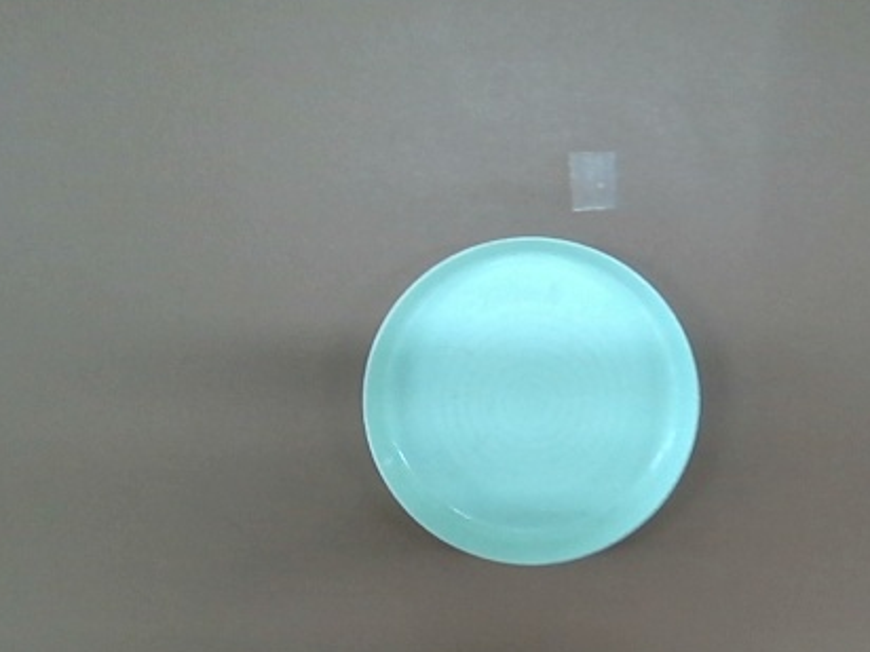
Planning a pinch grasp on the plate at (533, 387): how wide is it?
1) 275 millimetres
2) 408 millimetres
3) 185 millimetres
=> 3) 185 millimetres
